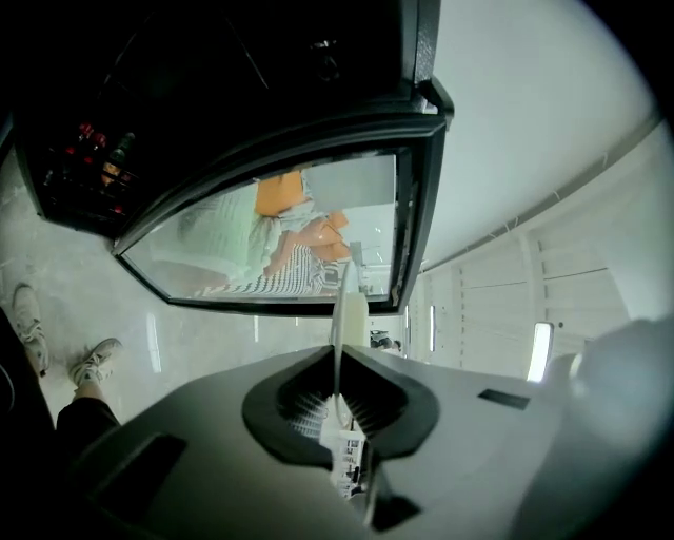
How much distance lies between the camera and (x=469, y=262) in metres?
2.160

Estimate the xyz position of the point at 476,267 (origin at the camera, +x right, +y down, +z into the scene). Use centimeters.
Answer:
(217.5, -3.8, 197.3)

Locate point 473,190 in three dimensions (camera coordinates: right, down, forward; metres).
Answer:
(0.933, -0.538, 0.805)

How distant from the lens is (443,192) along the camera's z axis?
0.875m

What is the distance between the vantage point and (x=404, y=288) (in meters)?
0.247

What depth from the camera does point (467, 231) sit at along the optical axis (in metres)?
1.434

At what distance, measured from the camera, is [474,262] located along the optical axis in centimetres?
202.3

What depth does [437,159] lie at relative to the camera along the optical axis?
10.7cm

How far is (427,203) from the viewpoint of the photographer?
0.141 metres

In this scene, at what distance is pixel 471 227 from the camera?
1.330 m

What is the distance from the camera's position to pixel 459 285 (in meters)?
2.432

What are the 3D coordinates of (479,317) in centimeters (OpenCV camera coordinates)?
(217.8, 72.8, 185.3)
